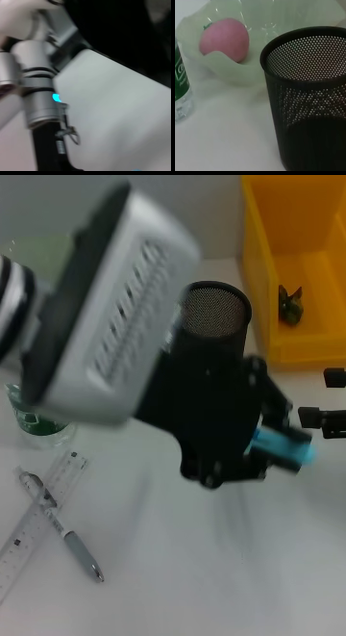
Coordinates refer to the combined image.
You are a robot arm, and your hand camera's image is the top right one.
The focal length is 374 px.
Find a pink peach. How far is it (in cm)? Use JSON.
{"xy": [224, 39], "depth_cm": 46.5}
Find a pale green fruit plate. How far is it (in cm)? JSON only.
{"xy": [291, 7], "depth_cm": 54.0}
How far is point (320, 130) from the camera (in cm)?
27.6
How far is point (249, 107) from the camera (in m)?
0.41
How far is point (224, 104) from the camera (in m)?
0.42
